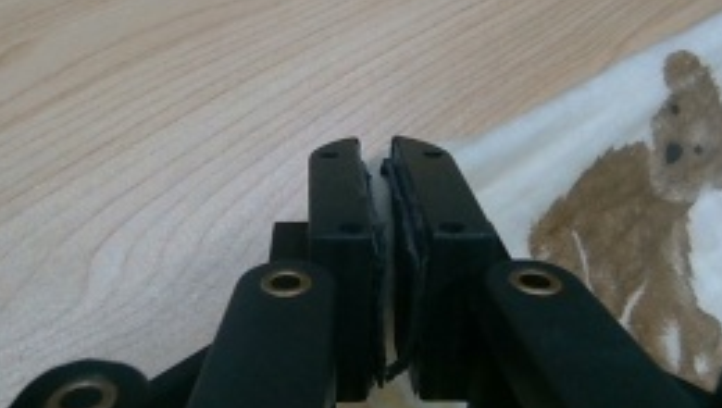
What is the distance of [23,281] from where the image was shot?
0.445ft

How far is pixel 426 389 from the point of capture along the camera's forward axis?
0.284ft

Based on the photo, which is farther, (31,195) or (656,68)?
(656,68)

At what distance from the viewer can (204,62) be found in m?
0.174

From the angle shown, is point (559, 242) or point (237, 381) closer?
point (237, 381)

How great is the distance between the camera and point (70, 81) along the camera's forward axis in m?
0.165

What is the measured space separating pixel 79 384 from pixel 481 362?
5.0 centimetres

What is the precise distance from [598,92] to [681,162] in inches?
1.23

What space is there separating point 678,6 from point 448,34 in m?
0.088

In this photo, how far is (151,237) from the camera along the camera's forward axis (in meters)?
0.145

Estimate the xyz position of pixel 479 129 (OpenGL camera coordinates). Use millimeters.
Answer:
(34, 22, -175)

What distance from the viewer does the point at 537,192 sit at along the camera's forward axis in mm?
167

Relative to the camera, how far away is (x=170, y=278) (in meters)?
0.141

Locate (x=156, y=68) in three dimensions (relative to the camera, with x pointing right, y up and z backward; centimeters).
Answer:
(-5.9, 3.9, -17.1)

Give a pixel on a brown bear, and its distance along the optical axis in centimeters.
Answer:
(640,212), 16.8 centimeters

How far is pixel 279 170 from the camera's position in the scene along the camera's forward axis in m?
0.160

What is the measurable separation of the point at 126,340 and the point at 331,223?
0.235 ft

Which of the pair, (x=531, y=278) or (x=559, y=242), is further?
(x=559, y=242)
